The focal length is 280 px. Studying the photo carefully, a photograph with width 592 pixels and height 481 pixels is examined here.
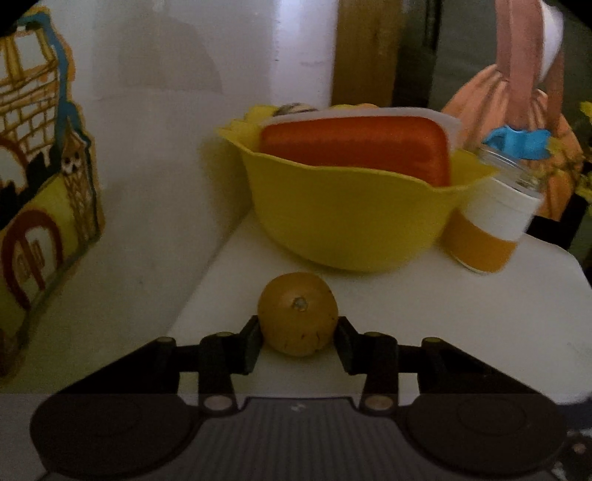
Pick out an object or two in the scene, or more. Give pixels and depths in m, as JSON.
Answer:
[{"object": "white table", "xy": [463, 326], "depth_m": 0.177}, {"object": "wall", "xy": [155, 111], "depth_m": 0.111}, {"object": "yellow bowl", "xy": [348, 222], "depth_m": 0.157}, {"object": "orange", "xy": [297, 313], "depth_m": 0.140}]

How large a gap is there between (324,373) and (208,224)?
0.133 meters

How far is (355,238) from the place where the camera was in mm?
169

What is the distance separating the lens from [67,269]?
74 millimetres

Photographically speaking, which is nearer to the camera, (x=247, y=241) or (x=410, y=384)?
(x=410, y=384)

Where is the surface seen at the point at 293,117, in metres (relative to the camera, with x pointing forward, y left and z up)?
(0.207, 0.004, 0.115)

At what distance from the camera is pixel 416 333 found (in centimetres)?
17.2

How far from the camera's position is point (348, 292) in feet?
0.655

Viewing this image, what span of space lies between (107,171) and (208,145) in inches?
3.91

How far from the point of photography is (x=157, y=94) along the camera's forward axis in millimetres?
109

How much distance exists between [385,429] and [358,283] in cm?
16.4

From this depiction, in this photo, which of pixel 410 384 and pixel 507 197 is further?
pixel 507 197

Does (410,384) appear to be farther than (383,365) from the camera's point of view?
Yes

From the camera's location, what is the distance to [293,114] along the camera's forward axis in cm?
21.0

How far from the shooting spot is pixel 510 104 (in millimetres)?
407

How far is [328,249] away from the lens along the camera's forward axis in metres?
0.185

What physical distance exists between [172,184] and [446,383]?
6.29 inches

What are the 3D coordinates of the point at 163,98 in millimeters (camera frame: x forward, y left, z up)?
(114, 71, 83)
